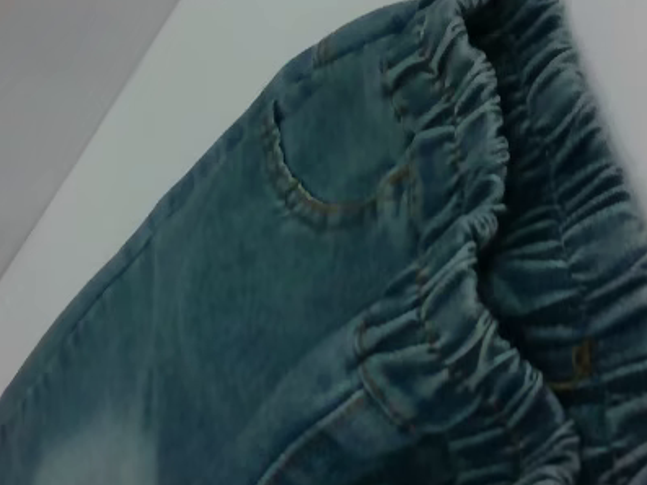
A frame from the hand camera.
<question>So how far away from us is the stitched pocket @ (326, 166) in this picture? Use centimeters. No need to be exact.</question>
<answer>32 centimeters</answer>
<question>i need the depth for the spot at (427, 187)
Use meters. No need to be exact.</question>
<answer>0.27 meters</answer>
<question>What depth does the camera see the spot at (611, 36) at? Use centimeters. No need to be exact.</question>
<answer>25 centimeters</answer>
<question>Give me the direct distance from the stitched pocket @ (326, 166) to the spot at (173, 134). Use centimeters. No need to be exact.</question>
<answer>16 centimeters</answer>
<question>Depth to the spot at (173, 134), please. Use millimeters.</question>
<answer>467 millimeters</answer>
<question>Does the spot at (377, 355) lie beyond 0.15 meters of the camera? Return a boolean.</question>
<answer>true</answer>
